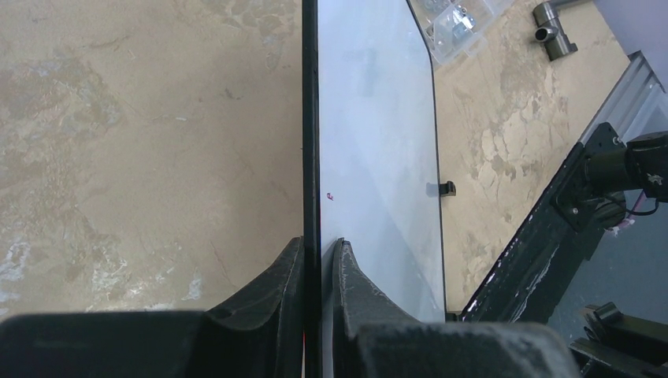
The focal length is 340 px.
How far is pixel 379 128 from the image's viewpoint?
0.21m

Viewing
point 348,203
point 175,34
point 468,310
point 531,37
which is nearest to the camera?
point 348,203

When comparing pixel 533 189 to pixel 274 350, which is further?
pixel 533 189

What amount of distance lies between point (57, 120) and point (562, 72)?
26.45 inches

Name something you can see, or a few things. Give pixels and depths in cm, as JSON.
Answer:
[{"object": "metal fitting", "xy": [551, 28], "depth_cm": 50.8}]

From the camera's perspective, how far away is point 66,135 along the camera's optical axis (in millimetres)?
285

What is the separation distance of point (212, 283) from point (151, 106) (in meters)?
0.17

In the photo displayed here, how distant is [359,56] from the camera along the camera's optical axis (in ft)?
0.63

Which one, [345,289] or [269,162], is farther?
[269,162]

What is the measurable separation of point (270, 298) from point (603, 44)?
76.7 cm

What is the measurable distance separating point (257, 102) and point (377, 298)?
307 mm

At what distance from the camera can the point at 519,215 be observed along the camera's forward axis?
0.47m

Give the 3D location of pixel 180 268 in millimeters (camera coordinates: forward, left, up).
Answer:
(306, 144, -70)

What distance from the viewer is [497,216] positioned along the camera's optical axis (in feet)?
1.50

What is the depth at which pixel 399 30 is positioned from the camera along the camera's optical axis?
0.29 metres

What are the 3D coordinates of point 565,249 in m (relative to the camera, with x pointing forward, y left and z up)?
(0.489, -0.329, -0.084)

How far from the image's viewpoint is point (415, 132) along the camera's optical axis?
311mm

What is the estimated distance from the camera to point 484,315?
42.4cm
